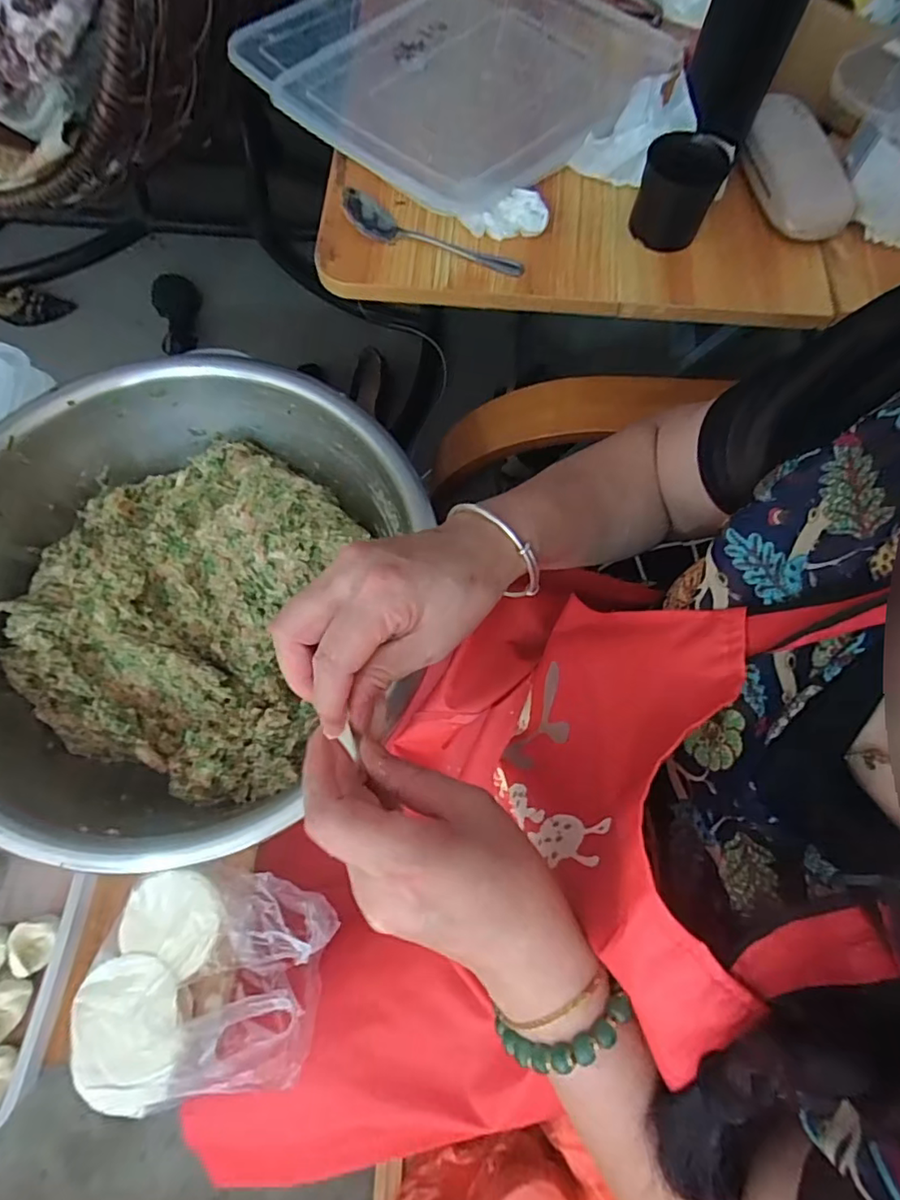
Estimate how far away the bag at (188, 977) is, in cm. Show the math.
Opposite edges: (72, 1003), (314, 1002)
Actual size ≈ 18.5 cm
Size in pixels = √((314 − 72)² + (1003 − 1002)²) = 242 px
Focal length ≈ 560 px
Distance from the camera = focal length × actual size ÷ size in pixels = 560 × 18.5 ÷ 242 = 42.8 cm
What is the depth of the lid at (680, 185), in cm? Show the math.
Opposite edges: (697, 132), (664, 252)
Actual size ≈ 10.2 cm
Size in pixels = √((697 − 664)² + (252 − 132)²) = 124 px
Distance from the camera = focal length × actual size ÷ size in pixels = 560 × 10.2 ÷ 124 = 46.1 cm
